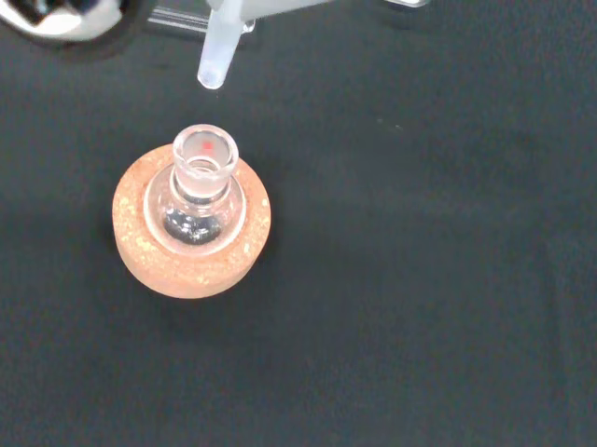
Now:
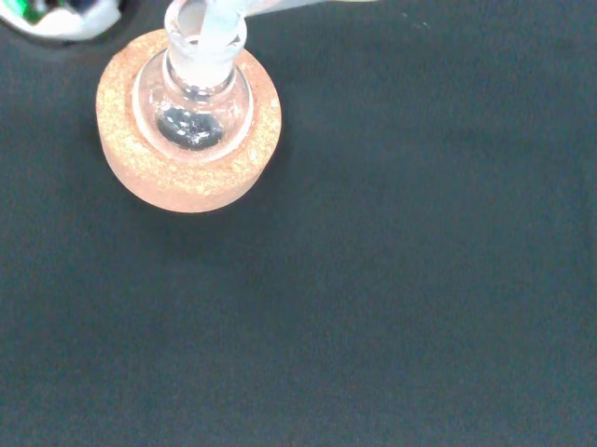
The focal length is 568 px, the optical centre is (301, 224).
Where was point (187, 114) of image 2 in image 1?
[189, 218]
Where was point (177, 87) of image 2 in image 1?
[181, 197]
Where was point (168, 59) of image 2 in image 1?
[174, 175]
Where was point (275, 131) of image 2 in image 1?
[265, 227]
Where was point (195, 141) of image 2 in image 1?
[196, 237]
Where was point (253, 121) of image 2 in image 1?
[246, 219]
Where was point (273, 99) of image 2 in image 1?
[264, 199]
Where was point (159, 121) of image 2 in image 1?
[166, 223]
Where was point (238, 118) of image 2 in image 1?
[233, 217]
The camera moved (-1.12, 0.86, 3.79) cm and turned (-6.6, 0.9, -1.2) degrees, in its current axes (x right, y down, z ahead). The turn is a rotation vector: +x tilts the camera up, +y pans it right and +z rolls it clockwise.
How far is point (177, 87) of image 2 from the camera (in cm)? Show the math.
Match in image 1: (181, 197)
Lens distortion: small
With the camera's turn undone = (181, 197) rotated by (6.6, -0.9, 1.2) degrees = (171, 128)
Parallax in y = 128 - 87 = 41 px
Pixels from centre = 128 - 224 = -96 px
Depth = (focal length · move down - pixels from centre · move ahead) / parallax = (568 · 0.86 - (-96) · 3.79) / 41 = (488.48 - (-363.84)) / 41 = 852.32 / 41 = 20.8 cm
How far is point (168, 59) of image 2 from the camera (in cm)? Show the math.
Match in image 1: (174, 175)
Lens distortion: small
With the camera's turn undone = (174, 175) rotated by (6.6, -0.9, 1.2) degrees = (164, 105)
Parallax in y = 105 - 59 = 46 px
Pixels from centre = 105 - 224 = -119 px
Depth = (focal length · move down - pixels from centre · move ahead) / parallax = (568 · 0.86 - (-119) · 3.79) / 46 = (488.48 - (-451.01)) / 46 = 939.49 / 46 = 20.4 cm
